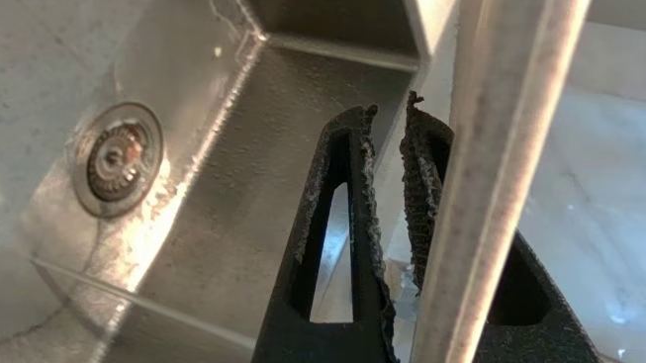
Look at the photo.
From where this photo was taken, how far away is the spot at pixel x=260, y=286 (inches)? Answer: 26.8 in.
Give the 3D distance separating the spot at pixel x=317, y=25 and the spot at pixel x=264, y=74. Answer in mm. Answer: 88 mm.
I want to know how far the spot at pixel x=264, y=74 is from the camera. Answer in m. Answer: 0.761 m.
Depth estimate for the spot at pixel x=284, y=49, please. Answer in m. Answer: 0.769 m.
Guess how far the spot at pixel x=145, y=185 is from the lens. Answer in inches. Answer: 26.6 in.
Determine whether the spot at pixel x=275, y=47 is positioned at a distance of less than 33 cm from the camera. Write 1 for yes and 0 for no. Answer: 0
